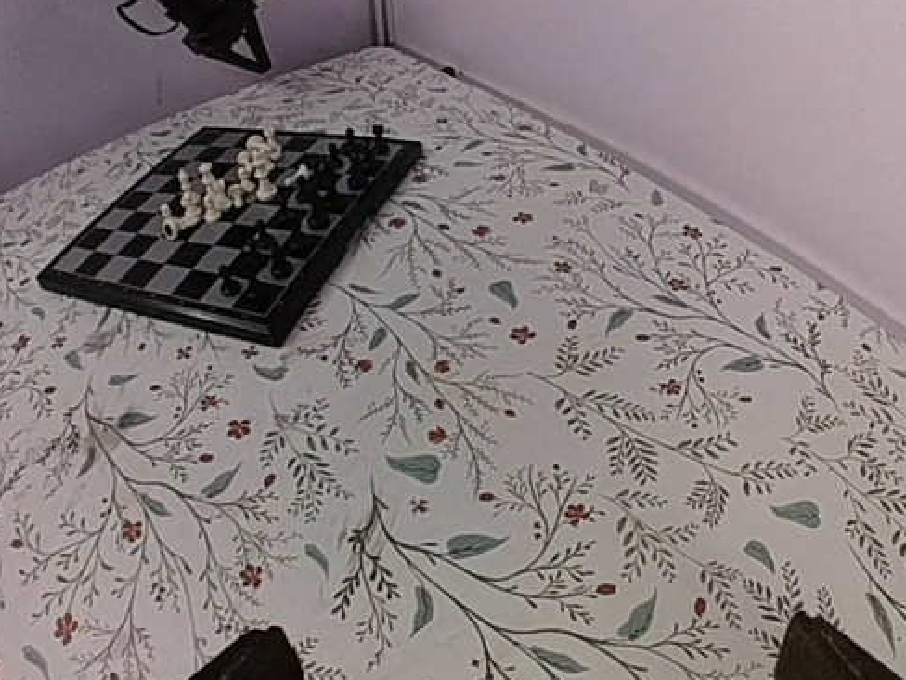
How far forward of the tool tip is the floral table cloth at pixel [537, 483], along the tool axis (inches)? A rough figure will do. 9 in.
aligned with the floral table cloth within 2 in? No.
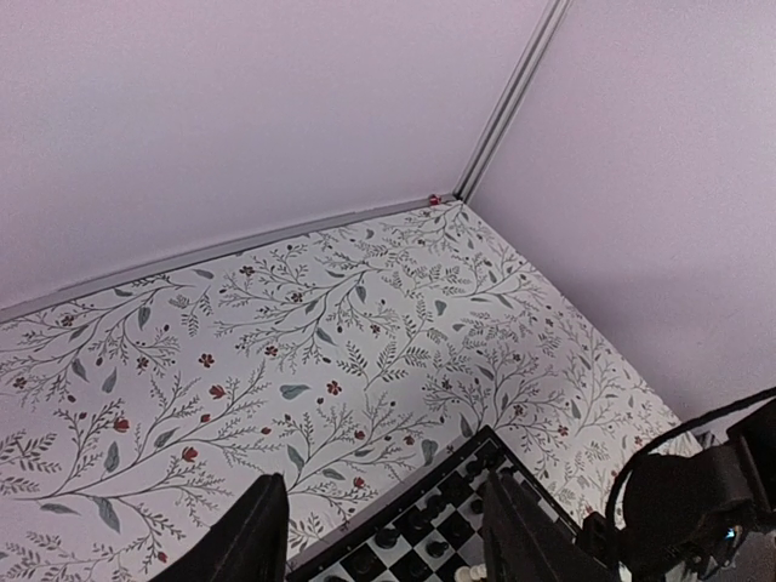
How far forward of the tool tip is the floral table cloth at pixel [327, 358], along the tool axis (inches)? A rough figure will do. 13 in.
